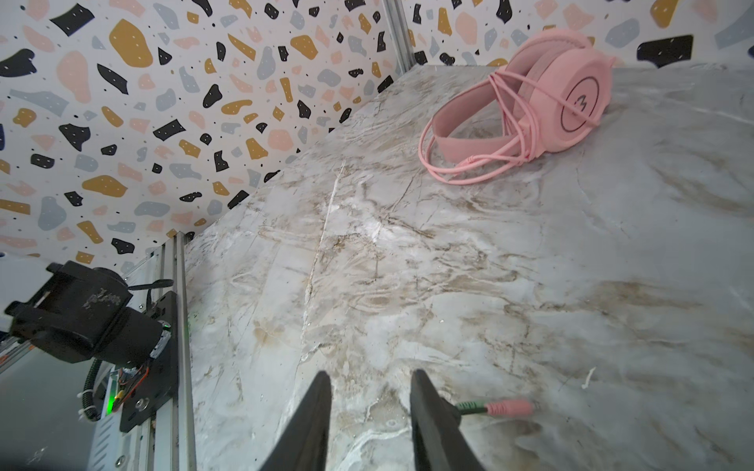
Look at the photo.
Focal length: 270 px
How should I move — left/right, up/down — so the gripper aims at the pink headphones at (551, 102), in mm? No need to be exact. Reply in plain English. Just 191 mm right and 77 mm up.
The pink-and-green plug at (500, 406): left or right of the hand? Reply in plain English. I'm going with right.
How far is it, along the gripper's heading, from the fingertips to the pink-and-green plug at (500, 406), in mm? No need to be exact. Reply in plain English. 59 mm in the pointing direction.
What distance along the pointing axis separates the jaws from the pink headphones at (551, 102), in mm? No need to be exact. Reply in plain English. 240 mm or so.
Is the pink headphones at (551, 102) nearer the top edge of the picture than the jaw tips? Yes.
